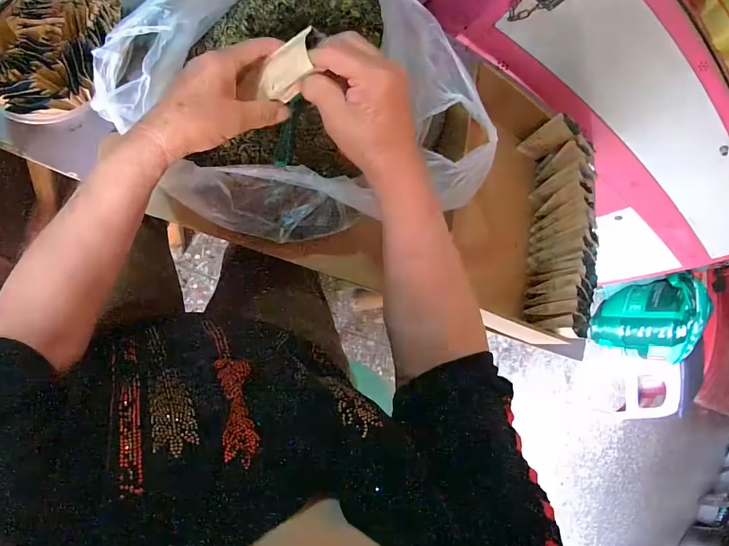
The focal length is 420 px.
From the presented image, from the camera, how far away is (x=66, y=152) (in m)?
0.349

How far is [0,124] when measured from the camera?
0.303 meters

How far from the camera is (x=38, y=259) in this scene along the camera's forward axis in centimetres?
21.0

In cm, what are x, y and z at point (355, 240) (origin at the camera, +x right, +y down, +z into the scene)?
(-1.0, -3.6, 45.8)

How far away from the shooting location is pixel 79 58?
0.863ft

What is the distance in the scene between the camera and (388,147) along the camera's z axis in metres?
0.280

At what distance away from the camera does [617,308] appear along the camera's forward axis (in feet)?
5.287

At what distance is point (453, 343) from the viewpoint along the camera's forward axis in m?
0.338

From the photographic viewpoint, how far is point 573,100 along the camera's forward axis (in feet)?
2.484

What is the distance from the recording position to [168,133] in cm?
24.4

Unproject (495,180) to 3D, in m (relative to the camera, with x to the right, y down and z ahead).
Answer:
(0.207, -0.134, 0.608)

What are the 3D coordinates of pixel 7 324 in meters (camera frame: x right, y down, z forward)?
(-0.226, 0.043, 0.194)

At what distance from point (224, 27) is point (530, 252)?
0.537 m
